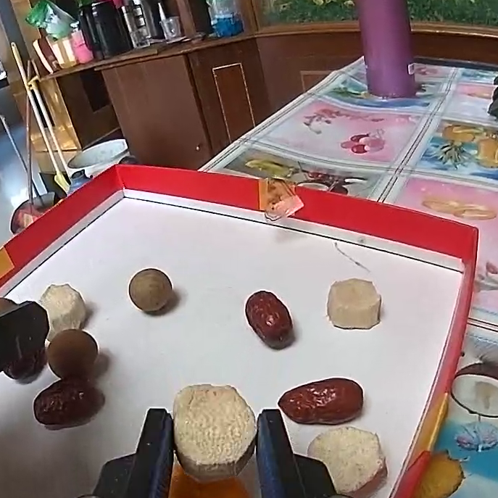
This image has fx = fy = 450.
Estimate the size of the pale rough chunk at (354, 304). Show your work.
Actual size ~ 2.4 cm
Endpoints: (354, 278), (354, 328)
Size in pixels = 328 - 278 = 50 px
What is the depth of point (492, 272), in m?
0.214
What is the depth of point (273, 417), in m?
0.110
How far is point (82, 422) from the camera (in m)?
0.186
